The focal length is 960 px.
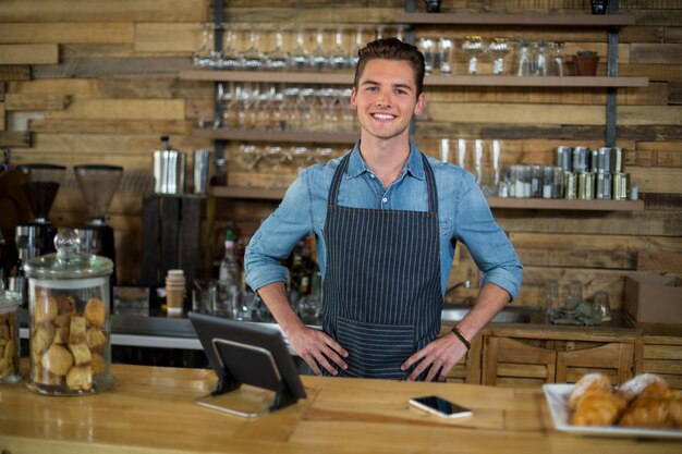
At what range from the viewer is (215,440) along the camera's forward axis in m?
1.97

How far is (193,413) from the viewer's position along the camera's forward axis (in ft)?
7.08

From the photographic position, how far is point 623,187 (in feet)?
15.0

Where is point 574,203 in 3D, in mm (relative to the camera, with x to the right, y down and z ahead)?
(1116, -114, 4578)

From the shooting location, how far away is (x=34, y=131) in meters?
5.22

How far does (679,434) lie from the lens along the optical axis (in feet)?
6.32

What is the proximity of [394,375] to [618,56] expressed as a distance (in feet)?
8.55

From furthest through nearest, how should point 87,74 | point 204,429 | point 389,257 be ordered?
point 87,74
point 389,257
point 204,429

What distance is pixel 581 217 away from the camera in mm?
4855

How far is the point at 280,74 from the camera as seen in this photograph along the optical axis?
4.66 meters

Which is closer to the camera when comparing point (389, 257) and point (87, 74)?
point (389, 257)

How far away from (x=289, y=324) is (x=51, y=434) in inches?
38.0

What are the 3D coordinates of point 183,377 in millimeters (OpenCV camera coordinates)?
(-408, 390, 2486)

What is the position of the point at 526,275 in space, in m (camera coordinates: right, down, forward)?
(0.95, 0.25, 4.88)

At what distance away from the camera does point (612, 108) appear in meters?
4.77

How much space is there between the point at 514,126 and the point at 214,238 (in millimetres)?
1653

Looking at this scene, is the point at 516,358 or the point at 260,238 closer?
the point at 260,238

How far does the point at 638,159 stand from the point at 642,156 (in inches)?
0.9

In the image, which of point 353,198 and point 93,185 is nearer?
point 353,198

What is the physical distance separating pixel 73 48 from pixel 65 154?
1.87 feet

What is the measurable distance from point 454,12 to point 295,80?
35.1 inches

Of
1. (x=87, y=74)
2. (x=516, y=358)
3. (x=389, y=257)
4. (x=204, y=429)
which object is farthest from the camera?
(x=87, y=74)

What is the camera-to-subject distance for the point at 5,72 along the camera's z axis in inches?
206
